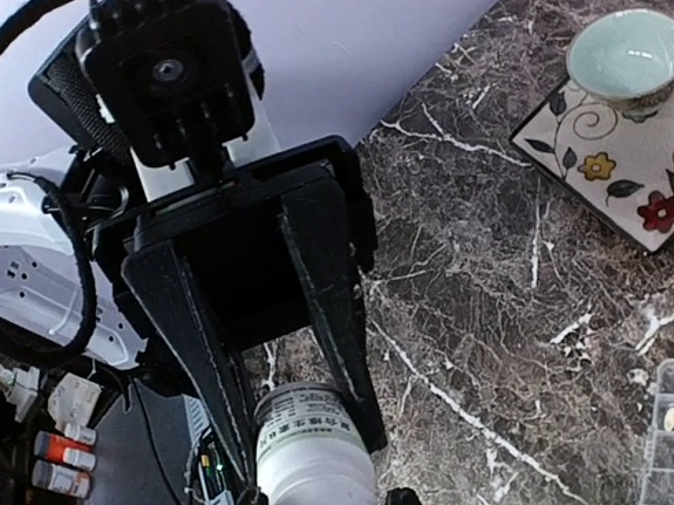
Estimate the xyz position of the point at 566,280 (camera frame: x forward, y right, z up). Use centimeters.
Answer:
(36.3, 19.3, -2.2)

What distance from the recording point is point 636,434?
26.7cm

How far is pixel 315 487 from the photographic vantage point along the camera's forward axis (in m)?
0.084

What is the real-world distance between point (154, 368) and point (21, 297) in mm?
167

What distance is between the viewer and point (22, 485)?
7.145ft

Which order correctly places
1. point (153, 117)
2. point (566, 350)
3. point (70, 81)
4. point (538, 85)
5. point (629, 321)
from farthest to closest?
point (538, 85)
point (566, 350)
point (629, 321)
point (70, 81)
point (153, 117)

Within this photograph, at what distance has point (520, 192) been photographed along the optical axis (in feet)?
1.432

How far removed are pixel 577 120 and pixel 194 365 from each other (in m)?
0.436

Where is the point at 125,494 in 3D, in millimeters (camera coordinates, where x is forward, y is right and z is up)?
(641, -344, -392)

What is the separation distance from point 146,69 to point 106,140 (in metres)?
0.116

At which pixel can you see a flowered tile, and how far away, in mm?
[614,162], 368 mm

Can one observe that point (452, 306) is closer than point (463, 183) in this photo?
Yes

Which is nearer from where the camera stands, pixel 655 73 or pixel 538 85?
pixel 655 73

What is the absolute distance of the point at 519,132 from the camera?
0.449 meters

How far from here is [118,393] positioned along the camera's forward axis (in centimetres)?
80.4

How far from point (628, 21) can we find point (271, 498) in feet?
1.573

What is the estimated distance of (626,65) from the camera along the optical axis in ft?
1.187

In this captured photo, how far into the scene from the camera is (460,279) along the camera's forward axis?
0.438 meters
